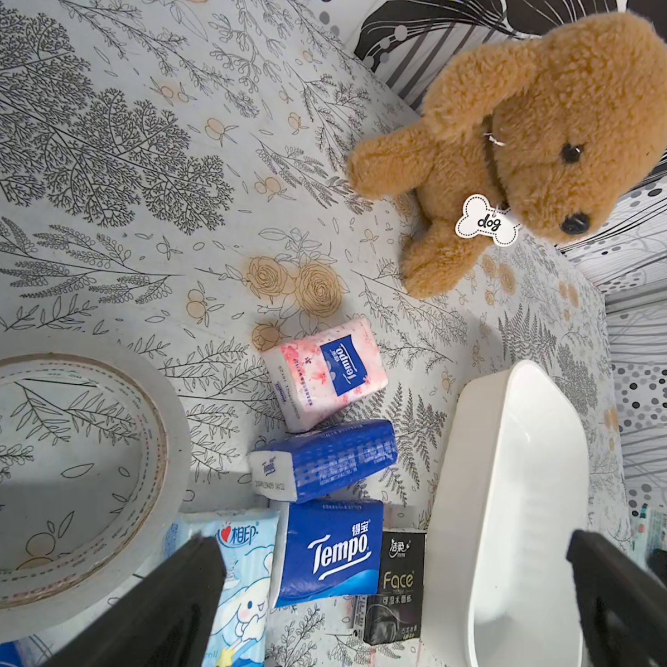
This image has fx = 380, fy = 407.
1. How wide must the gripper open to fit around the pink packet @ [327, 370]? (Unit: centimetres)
4.7 centimetres
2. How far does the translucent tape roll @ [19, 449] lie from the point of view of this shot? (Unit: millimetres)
162 millimetres
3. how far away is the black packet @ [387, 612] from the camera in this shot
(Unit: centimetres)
24.5 centimetres
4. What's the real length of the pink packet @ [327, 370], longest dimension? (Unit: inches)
3.0 inches
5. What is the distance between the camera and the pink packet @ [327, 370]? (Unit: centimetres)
24.1 centimetres
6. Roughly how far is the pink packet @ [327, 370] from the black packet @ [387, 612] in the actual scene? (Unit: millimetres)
152 millimetres
